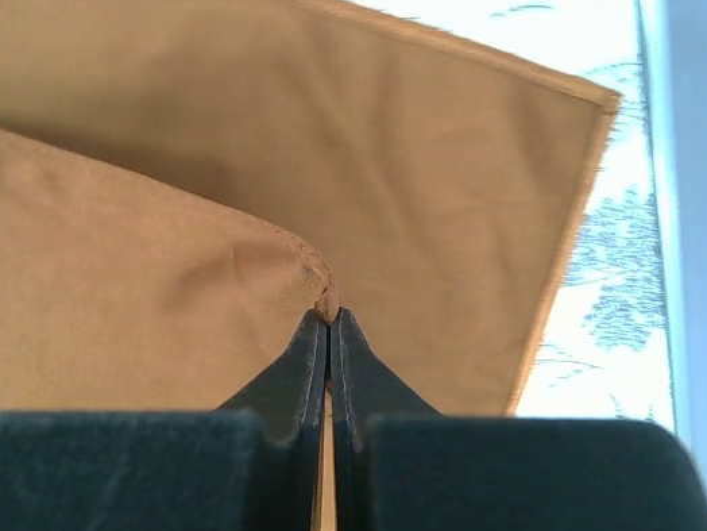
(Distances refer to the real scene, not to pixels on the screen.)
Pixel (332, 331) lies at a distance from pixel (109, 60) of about 13.7 cm.
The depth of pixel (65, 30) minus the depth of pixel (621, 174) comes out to -7.2 cm.
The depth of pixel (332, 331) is 12.3 cm.
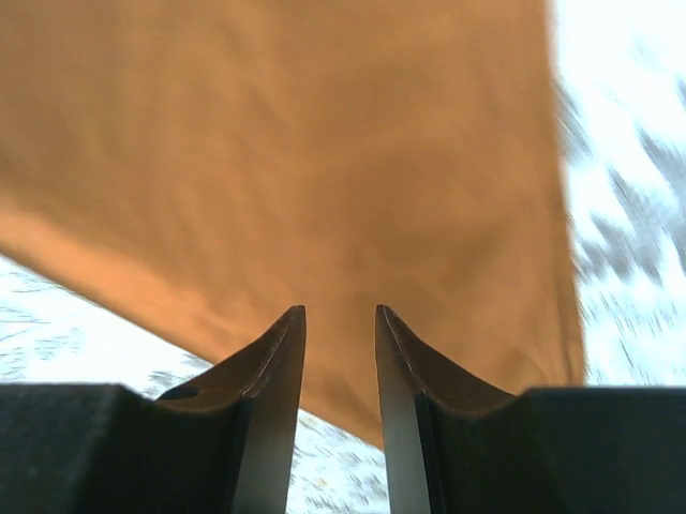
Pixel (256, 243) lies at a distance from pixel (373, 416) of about 12.2 cm.
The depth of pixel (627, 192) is 17.8 cm.
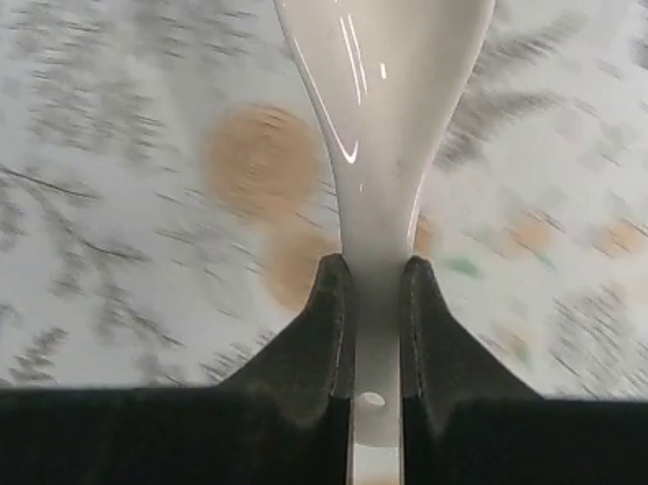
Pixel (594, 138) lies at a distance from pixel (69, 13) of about 18.2 cm.
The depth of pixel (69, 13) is 21.2 cm.
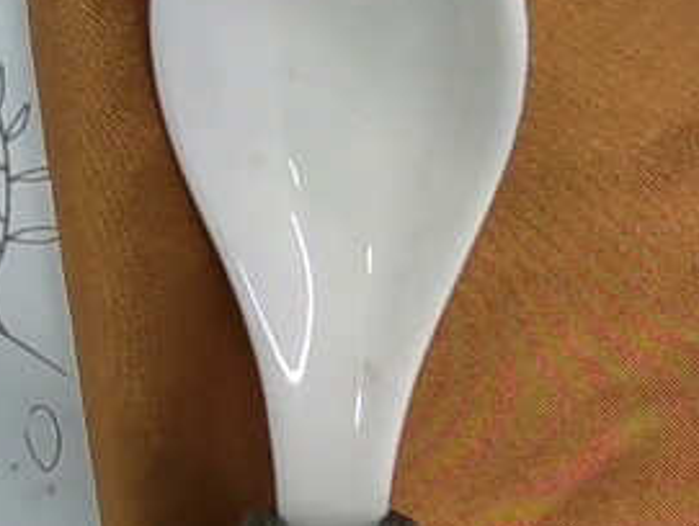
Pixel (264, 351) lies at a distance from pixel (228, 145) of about 2.7 cm.
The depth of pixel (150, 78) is 12.8 cm.
